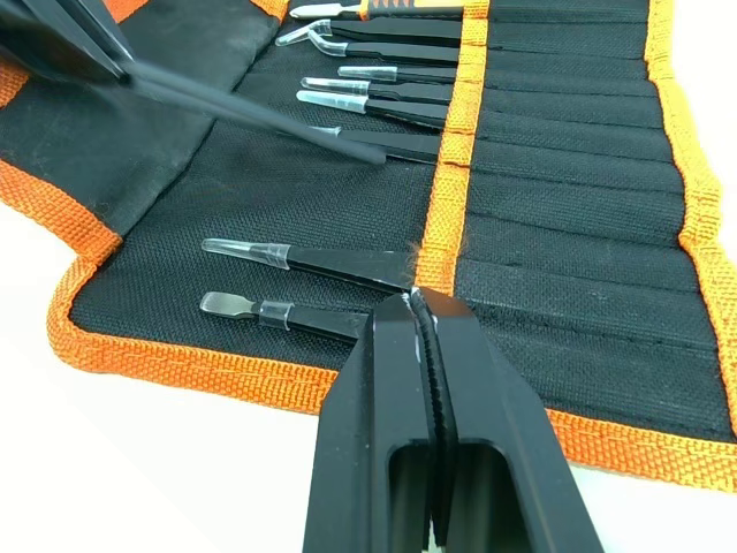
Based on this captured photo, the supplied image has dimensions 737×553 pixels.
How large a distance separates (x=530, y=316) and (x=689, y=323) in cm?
3.3

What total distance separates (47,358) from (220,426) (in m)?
0.046

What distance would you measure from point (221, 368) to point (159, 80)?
3.08 inches

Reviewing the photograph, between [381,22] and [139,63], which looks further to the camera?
[381,22]

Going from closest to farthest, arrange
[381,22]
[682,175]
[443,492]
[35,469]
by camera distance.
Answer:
[443,492], [35,469], [682,175], [381,22]

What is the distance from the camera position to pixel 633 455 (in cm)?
8.4

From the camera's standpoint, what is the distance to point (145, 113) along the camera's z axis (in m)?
0.132

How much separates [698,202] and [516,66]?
7.3 centimetres

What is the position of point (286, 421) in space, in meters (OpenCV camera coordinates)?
(-0.017, 0.030, 0.094)

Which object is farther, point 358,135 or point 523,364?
point 358,135

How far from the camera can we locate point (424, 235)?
11.4 cm

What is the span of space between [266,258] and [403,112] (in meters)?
0.064

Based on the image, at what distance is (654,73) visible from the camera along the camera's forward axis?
145mm

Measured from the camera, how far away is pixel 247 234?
0.118m

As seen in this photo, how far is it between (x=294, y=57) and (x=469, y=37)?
0.206ft

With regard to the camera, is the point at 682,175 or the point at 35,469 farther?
the point at 682,175

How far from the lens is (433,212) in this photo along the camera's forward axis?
0.388 feet

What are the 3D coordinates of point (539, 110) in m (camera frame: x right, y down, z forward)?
(0.051, -0.050, 0.139)

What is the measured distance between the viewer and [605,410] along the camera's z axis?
0.089 m

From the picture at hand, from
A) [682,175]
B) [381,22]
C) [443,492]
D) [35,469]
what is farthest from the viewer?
[381,22]

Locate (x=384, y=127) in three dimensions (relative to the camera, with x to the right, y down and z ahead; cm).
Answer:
(0.4, -4.5, 14.0)

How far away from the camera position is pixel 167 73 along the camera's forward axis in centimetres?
12.3

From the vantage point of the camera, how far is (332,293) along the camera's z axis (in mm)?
107
